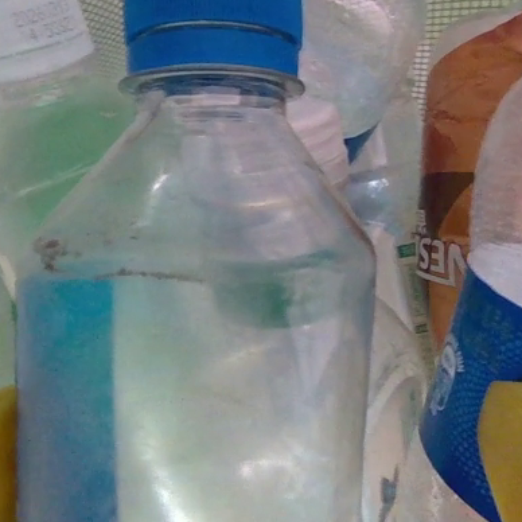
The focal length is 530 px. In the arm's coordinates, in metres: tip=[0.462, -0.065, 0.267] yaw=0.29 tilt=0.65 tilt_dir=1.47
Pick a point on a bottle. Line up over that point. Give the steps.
Bottle: pixel (195, 288)
Going straight down, the gripper lands at: (263, 411)
Error right in the image ≈ -0.017 m
Error up in the image ≈ 0.022 m
Image right, in the arm's axes = (cos(yaw), sin(yaw)) = (cos(0.29), sin(0.29)) = (0.958, 0.286)
Image up, in the arm's axes = (-sin(yaw), cos(yaw)) = (-0.286, 0.958)
Move = error right · image right + error up · image up = -0.017 · (0.958, 0.286) + 0.022 · (-0.286, 0.958) = (-0.023, 0.016) m
Goal = tip + move = (0.462, -0.065) + (-0.023, 0.016) = (0.439, -0.049) m
Distance to move = √((-0.023)² + 0.016²) = 0.028 m
Lined up to begin with (within 0.02 m)? 0.028 ≥ 0.02, so no
